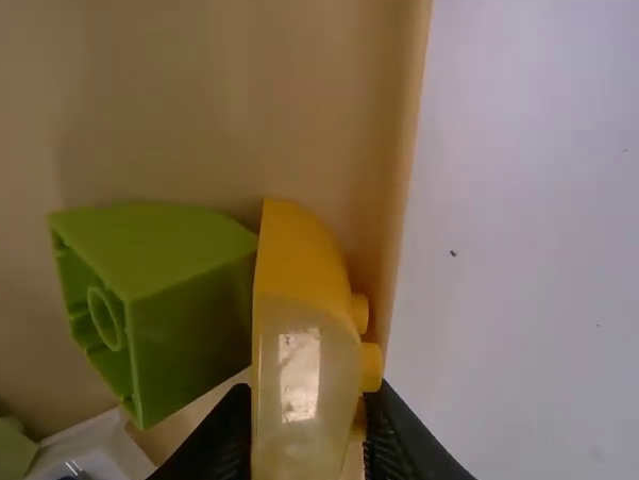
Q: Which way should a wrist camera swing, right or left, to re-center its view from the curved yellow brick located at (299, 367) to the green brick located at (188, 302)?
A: Left.
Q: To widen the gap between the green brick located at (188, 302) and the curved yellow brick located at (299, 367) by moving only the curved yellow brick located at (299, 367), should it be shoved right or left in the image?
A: Right.
